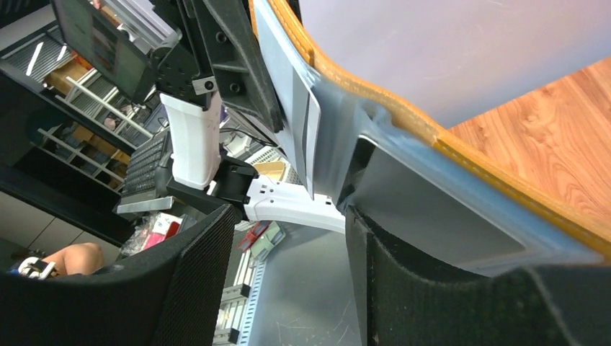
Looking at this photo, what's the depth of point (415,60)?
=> The depth is 0.605 m.
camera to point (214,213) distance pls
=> Roughly 0.127 m.
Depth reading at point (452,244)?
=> Somewhere near 0.107 m.
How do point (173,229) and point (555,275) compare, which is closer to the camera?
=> Pretty sure it's point (555,275).
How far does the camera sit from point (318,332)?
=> Roughly 0.579 m.
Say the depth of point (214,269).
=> Maybe 0.112 m.
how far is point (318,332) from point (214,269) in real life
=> Close to 0.542 m.
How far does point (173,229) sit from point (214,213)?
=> About 3.754 m, straight-line.
